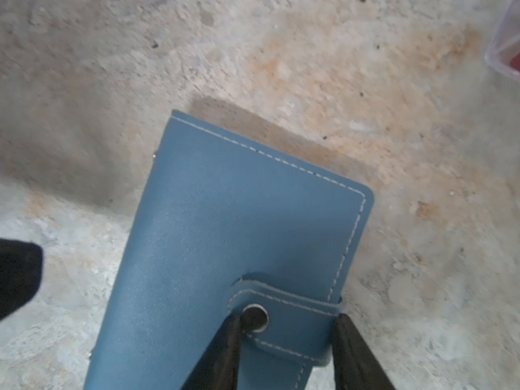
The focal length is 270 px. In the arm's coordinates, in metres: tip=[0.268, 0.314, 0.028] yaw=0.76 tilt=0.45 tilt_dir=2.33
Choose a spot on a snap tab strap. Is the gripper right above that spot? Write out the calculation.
Snap tab strap: pixel (286, 309)
Spot straight below the gripper: (279, 331)
Offset right in the image ~ 0.002 m
Offset up in the image ~ 0.009 m
Image right, in the arm's axes = (cos(yaw), sin(yaw)) = (cos(0.76), sin(0.76)) = (0.725, 0.689)
Image up, in the arm's axes = (-sin(yaw), cos(yaw)) = (-0.689, 0.725)
Move = offset right * image right + offset up * image up = 0.002 * (0.725, 0.689) + 0.009 * (-0.689, 0.725) = (-0.005, 0.008) m
New position = tip + move = (0.268, 0.314) + (-0.005, 0.008) = (0.263, 0.322) m
Distance to move = sqrt((-0.005)**2 + 0.008**2) = 0.009 m
Lined up (within 0.02 m)? 0.009 < 0.02, so yes
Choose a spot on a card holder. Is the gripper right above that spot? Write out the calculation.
Card holder: pixel (245, 218)
Spot straight below the gripper: (279, 331)
Offset right in the image ~ -0.012 m
Offset up in the image ~ 0.038 m
Image right, in the arm's axes = (cos(yaw), sin(yaw)) = (cos(0.76), sin(0.76)) = (0.725, 0.689)
Image up, in the arm's axes = (-sin(yaw), cos(yaw)) = (-0.689, 0.725)
Move = offset right * image right + offset up * image up = -0.012 * (0.725, 0.689) + 0.038 * (-0.689, 0.725) = (-0.035, 0.019) m
New position = tip + move = (0.268, 0.314) + (-0.035, 0.019) = (0.233, 0.333) m
Distance to move = sqrt((-0.035)**2 + 0.019**2) = 0.040 m
Lined up (within 0.02 m)? 0.040 >= 0.02, so no
